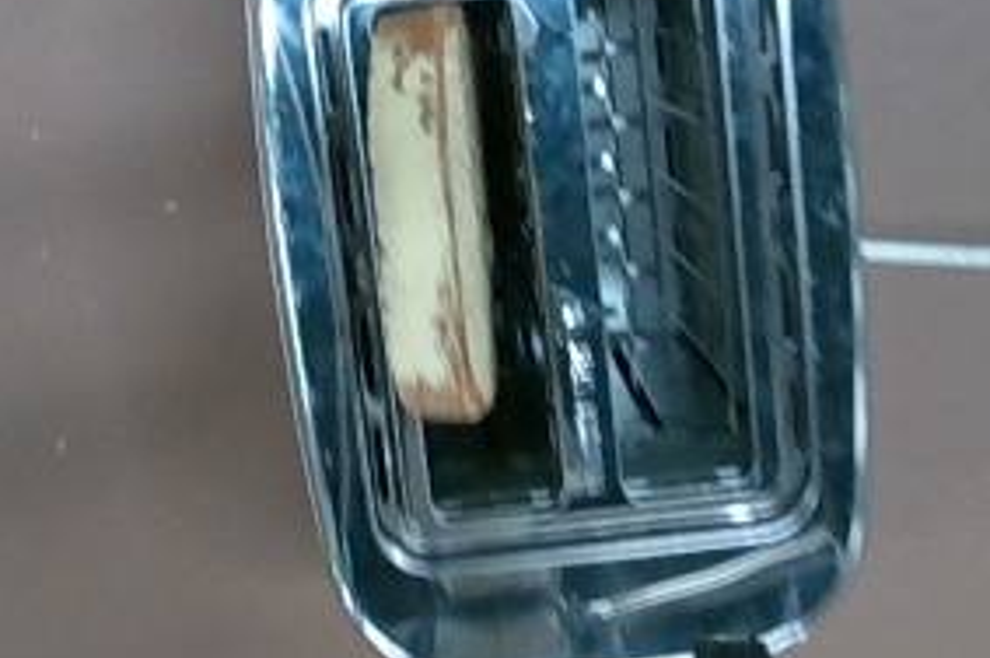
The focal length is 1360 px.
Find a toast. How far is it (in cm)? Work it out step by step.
Position in the image: (432, 253)
Edges: (418, 7), (443, 423)
Size in the image = √((443 − 418)² + (423 − 7)²) = 417 px
Physical size ≈ 10.3 cm
Depth = focal length × physical size / size in the image = 1360 × 10.3 / 417 = 33.6 cm
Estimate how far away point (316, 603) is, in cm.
55.9
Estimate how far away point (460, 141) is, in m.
0.338
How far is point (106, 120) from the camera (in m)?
0.534
